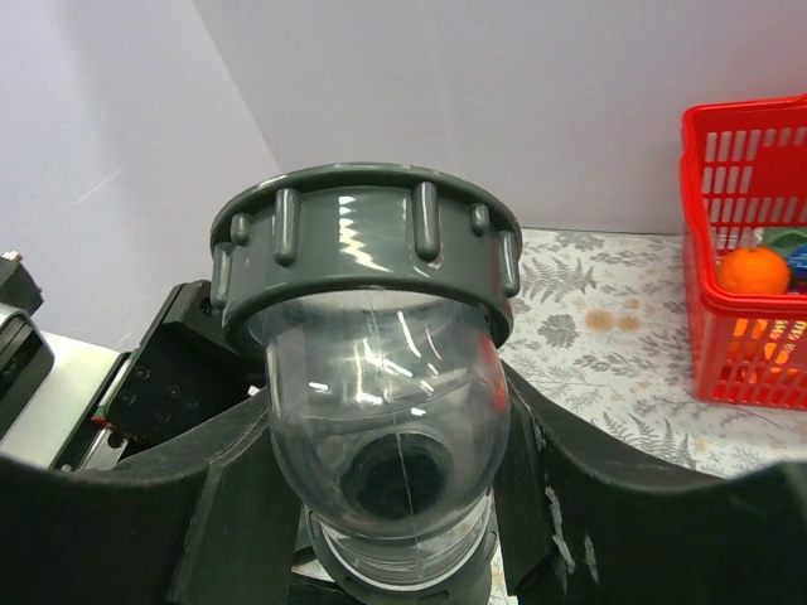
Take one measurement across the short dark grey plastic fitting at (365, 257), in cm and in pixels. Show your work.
True span ≈ 6.4 cm
Edge pixels: (214, 266), (521, 249)
Span in pixels = √((521 − 214)² + (266 − 249)²) = 307 px
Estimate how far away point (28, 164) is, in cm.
60.1
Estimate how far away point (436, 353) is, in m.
0.088
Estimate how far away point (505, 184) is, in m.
0.856
